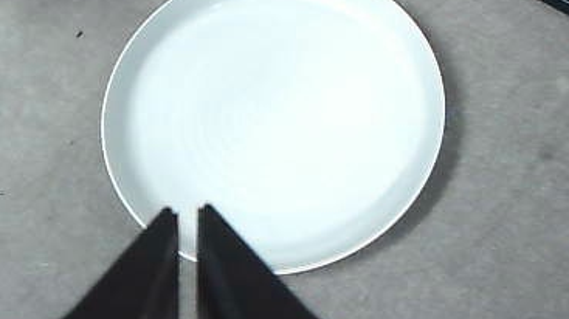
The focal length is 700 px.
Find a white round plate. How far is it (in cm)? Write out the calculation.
Location: (276, 95)
Opposite edges: (107, 89), (439, 141)
Span in pixels = √((439 − 107)² + (141 − 89)²) = 336 px
Real span ≈ 18.3 cm
Distance = focal length × real span / span in pixels = 700 × 18.3 / 336 = 38.1 cm
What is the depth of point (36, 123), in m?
0.429
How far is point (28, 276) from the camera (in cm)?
38.2
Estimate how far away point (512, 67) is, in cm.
37.1
